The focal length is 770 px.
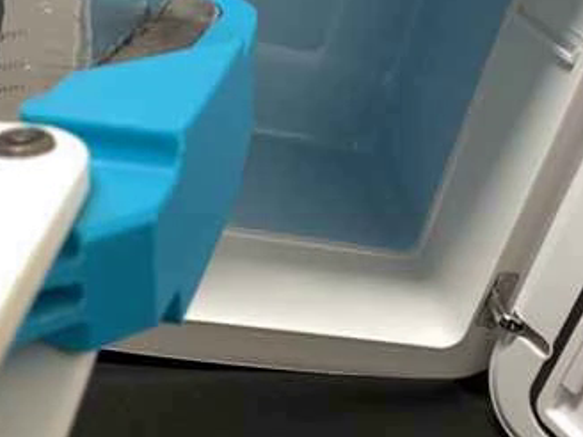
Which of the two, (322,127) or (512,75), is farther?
(322,127)

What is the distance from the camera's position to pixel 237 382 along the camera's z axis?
1.236ft

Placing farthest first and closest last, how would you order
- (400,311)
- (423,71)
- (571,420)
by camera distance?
(423,71)
(400,311)
(571,420)

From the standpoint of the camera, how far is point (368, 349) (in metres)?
0.389

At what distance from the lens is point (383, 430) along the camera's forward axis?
37.2cm

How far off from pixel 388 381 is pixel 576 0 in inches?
8.04

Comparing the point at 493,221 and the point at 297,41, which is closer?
the point at 493,221

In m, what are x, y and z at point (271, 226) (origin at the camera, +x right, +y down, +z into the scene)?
(-0.012, 0.005, 0.453)

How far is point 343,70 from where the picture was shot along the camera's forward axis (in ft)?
1.733

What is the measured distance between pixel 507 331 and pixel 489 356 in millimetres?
27

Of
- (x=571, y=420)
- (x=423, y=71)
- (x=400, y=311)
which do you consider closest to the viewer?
(x=571, y=420)

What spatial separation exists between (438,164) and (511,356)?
0.120 meters

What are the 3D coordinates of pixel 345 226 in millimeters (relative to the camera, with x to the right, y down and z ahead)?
(33, 5, 467)

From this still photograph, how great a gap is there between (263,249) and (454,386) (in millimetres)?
123

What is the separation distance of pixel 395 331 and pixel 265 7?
232 millimetres

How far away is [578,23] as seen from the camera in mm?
337

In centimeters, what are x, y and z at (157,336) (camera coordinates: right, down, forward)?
(-6.4, 5.6, 37.5)

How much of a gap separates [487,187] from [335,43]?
18.0cm

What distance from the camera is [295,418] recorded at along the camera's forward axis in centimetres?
36.6

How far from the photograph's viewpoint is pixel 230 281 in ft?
1.323

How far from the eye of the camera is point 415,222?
0.455 meters

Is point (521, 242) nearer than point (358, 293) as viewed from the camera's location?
Yes

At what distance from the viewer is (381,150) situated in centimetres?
53.3
